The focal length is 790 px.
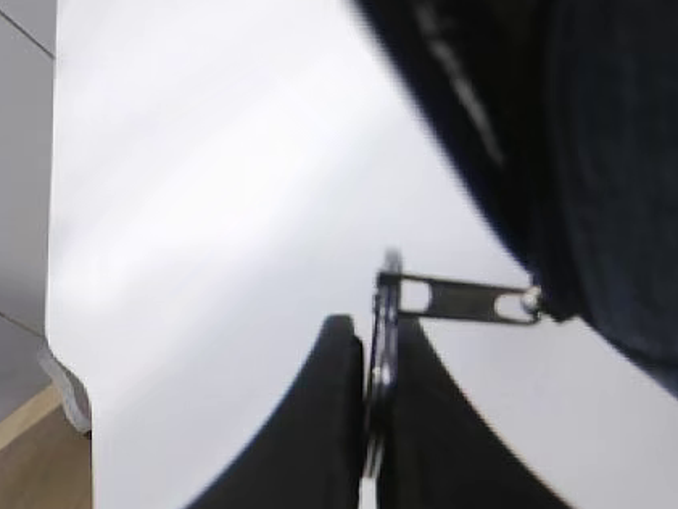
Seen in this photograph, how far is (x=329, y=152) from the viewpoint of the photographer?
308mm

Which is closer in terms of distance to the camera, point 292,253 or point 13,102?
point 292,253

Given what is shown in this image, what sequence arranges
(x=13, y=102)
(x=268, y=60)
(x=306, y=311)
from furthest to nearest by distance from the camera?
(x=13, y=102) > (x=268, y=60) > (x=306, y=311)

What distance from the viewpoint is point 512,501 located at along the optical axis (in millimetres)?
74

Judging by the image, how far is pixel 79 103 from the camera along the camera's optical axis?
0.48m

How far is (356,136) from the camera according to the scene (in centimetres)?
30.3

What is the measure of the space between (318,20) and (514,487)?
12.67 inches

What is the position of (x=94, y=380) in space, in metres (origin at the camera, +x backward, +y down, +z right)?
(-0.318, 0.049, -0.095)

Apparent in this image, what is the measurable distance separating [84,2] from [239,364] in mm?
409

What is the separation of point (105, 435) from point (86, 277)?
9.2cm

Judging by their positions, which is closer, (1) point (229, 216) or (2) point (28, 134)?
(1) point (229, 216)

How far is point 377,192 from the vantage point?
279mm

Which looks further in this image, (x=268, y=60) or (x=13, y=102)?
(x=13, y=102)

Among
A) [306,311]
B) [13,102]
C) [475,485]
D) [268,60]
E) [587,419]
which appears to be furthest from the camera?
[13,102]

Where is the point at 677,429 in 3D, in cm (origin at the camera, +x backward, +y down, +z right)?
(-17.9, 3.9, 7.6)

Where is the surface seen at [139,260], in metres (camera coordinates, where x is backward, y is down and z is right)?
(-0.347, 0.002, -0.086)

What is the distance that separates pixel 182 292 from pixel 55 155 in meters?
0.19

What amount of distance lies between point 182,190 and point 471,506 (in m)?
0.30

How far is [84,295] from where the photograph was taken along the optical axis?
357mm

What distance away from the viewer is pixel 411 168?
27.5 cm

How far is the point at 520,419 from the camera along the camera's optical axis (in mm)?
202

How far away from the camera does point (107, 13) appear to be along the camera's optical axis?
54.1 cm

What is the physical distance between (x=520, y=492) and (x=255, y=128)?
29.0 cm
